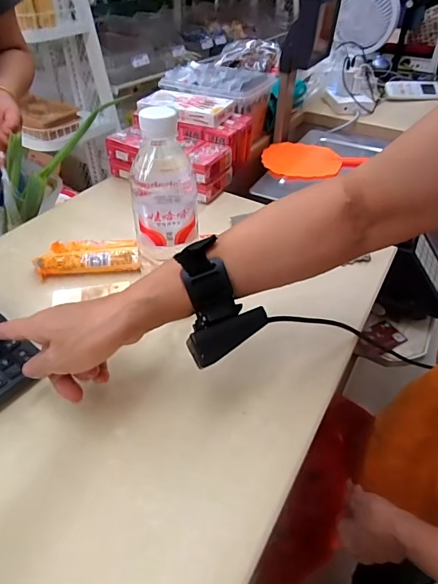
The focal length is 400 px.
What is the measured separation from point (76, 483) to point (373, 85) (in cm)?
114.9

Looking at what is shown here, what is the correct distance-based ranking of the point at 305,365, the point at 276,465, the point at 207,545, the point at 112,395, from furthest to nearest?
the point at 305,365, the point at 112,395, the point at 276,465, the point at 207,545

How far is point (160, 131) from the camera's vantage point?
0.323 metres

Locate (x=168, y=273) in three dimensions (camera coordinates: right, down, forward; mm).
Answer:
(-40, -17, 321)

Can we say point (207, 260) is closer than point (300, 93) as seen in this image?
Yes

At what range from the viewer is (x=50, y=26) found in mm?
1307

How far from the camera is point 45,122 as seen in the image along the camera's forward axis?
55.55 inches

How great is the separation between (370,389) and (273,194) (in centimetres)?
102.0

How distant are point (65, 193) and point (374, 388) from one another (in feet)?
4.583

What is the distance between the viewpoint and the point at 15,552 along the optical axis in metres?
0.305

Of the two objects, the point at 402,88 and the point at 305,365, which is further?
the point at 402,88

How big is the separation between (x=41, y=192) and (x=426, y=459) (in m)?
0.655

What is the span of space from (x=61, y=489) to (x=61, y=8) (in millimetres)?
1657

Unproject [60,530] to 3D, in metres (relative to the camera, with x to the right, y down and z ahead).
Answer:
(-0.115, 0.172, 0.315)

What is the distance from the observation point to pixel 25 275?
0.517 metres

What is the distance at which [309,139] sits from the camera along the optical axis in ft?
2.981

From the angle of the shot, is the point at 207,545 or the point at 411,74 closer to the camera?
the point at 207,545

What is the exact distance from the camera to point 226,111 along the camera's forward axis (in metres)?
0.663

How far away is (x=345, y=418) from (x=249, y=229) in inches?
22.42

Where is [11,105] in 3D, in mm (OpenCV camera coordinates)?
(-320, -291, 599)

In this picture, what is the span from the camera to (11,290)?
0.500 meters

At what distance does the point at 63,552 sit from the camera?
30.5 centimetres

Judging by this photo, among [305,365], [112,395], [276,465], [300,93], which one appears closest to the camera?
[276,465]
